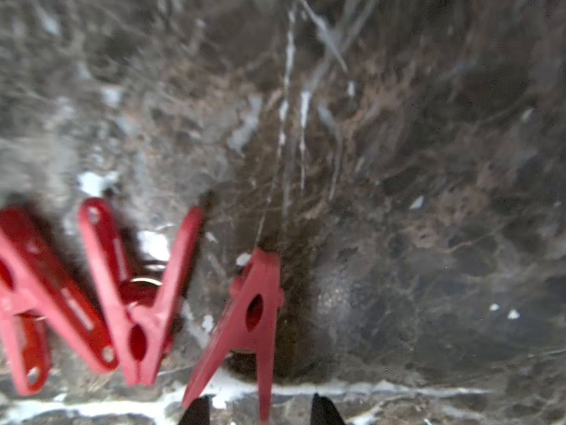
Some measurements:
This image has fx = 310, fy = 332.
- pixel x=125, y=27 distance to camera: 0.082 m
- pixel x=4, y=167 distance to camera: 0.085 m
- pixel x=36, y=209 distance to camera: 0.089 m
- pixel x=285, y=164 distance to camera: 0.094 m
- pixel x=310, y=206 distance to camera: 0.098 m
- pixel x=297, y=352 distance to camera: 0.109 m
